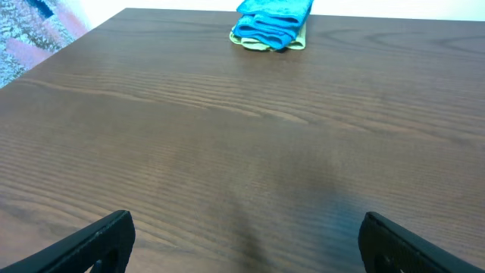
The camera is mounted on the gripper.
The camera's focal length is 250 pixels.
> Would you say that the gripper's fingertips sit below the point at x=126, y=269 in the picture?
no
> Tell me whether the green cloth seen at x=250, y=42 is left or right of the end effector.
right
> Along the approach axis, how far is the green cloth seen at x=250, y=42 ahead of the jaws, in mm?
395 mm
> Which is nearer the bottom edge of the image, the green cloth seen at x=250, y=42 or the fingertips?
the fingertips
